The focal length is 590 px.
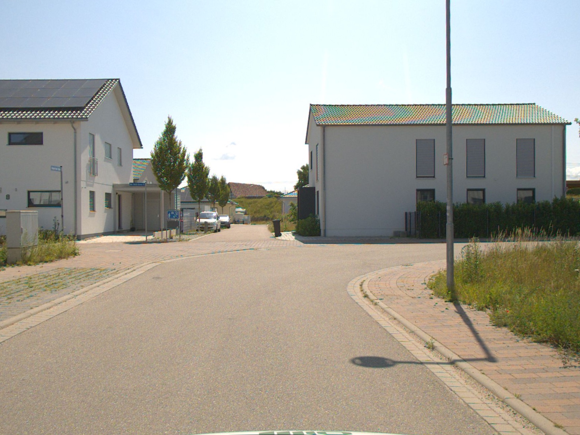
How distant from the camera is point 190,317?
28.9 ft

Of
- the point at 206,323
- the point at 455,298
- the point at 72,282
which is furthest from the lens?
the point at 72,282

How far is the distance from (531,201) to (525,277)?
24979mm

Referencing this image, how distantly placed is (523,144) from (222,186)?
47388 millimetres

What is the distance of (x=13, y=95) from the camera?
32.7m

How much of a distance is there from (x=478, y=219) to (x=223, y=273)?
751 inches

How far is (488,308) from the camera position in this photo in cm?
948

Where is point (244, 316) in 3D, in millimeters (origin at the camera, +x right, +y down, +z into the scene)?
(-691, 1440, 8906)

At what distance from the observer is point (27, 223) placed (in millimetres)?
16418

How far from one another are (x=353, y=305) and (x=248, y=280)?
154 inches

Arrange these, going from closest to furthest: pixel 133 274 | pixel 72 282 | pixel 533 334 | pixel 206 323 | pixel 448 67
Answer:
pixel 533 334 → pixel 206 323 → pixel 448 67 → pixel 72 282 → pixel 133 274

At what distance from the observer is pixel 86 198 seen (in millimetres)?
31142

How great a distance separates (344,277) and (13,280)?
772 centimetres

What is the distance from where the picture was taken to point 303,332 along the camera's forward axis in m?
7.72

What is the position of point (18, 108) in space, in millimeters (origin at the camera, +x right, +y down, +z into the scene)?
(-14461, -5508, 30803)

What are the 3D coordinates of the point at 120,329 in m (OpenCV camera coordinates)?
(-2.26, 1.42, 7.75)

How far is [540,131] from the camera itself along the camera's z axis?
110ft

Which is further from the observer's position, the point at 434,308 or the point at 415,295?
the point at 415,295

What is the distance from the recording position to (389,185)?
33.2 metres

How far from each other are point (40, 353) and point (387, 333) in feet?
14.1

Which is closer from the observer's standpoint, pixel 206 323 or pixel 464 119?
pixel 206 323

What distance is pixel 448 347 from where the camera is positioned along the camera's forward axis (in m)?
6.91

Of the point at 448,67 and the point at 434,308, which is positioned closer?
the point at 434,308
